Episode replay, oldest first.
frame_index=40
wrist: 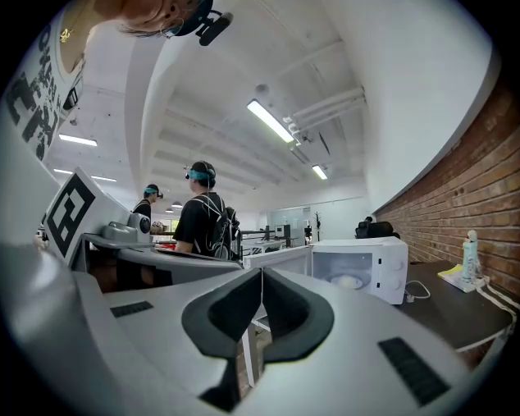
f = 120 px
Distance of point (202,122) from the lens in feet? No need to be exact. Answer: 8 ft.
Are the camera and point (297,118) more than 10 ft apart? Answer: No.
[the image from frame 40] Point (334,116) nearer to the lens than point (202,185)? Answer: No.
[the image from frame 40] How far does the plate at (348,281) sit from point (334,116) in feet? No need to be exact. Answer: 7 ft.
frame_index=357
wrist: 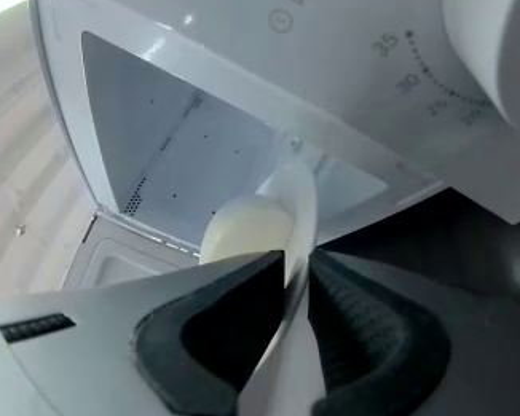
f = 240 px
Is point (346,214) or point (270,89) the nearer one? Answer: Point (270,89).
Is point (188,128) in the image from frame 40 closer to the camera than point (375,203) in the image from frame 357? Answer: No.
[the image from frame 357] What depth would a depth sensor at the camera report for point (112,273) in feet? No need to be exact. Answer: 1 ft.
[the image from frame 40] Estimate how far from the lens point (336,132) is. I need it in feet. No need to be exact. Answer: 8 ft.
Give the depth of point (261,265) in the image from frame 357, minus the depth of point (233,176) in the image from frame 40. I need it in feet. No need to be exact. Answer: -16 ft.
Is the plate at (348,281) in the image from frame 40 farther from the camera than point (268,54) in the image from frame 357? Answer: Yes.
